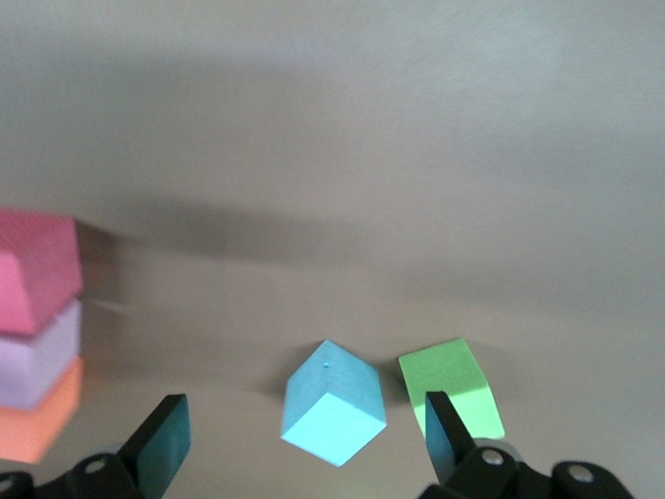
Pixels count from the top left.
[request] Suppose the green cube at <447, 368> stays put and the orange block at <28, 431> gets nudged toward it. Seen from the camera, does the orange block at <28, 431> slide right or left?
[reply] right
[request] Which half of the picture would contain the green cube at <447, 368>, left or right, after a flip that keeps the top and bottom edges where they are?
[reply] left
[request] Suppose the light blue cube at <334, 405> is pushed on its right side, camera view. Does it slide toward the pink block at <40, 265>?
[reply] yes
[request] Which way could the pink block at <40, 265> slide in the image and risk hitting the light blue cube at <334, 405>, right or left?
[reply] right
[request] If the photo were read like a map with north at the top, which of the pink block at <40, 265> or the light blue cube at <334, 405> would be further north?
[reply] the pink block
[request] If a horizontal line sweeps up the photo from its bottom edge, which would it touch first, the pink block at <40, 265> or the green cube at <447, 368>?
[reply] the green cube
